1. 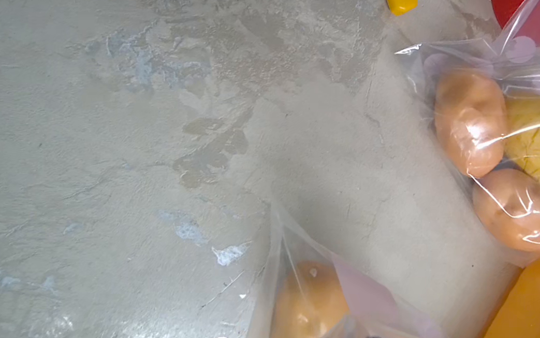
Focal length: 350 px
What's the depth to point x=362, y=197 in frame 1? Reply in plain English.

Estimated at 307 mm.

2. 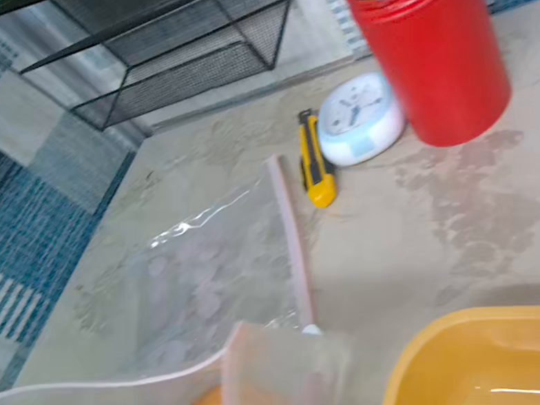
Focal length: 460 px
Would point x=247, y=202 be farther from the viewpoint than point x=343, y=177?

yes

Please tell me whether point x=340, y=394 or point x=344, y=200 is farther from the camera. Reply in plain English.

Looks like point x=344, y=200.

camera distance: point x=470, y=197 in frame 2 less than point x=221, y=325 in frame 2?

yes

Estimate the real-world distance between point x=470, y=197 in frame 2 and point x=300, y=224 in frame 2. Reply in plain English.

Approximately 190 mm.

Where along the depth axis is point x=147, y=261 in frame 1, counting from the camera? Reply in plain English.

285 mm from the camera.

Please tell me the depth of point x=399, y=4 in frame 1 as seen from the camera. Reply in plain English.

291 mm from the camera.

